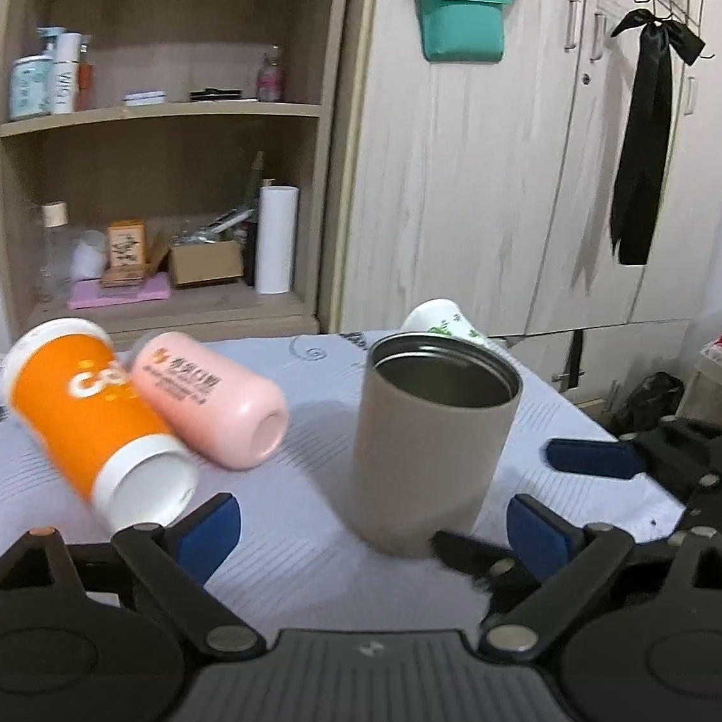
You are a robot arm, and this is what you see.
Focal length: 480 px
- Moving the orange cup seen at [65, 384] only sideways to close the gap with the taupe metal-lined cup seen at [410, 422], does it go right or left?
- right
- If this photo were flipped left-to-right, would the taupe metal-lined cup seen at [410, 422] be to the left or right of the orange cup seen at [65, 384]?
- left
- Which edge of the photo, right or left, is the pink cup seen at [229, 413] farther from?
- right
